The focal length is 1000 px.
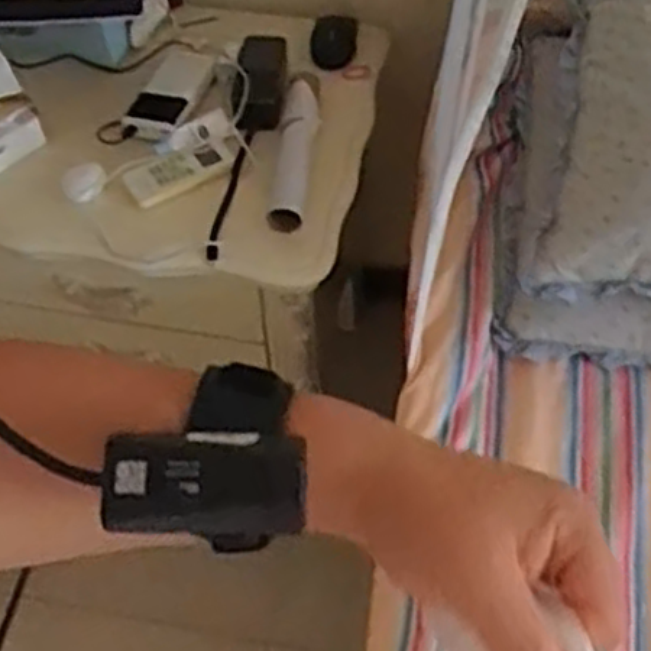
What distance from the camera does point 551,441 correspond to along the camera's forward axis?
3.407 ft

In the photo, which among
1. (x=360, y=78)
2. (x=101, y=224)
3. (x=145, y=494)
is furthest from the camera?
(x=360, y=78)

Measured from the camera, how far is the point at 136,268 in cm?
115.3

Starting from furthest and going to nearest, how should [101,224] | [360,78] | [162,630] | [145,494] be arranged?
[162,630], [360,78], [101,224], [145,494]

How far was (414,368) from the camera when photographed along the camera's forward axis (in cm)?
105.3

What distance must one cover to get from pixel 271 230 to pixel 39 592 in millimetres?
777

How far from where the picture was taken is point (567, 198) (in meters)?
1.021

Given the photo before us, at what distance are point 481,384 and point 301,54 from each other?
0.565 metres

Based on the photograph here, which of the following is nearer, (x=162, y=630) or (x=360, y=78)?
(x=360, y=78)

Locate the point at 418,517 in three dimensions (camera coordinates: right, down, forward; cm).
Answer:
(3.4, 6.9, 36.9)

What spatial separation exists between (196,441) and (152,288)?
2.772 ft

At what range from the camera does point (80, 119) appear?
126.3 centimetres

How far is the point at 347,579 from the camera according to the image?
1.544 metres

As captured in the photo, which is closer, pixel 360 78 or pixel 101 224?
pixel 101 224

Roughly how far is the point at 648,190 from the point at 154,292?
565 mm

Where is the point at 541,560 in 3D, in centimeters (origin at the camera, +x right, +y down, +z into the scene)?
(7.6, 8.2, 35.7)

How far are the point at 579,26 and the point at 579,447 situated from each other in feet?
1.689

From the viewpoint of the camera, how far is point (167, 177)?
1166 millimetres

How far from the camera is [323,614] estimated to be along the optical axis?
5.037 feet

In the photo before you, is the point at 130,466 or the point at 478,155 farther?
the point at 478,155

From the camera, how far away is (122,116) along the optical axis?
1.213 metres

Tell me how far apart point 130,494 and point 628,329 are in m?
0.833

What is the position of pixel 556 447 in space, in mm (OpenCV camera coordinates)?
(236, 123, 1034)
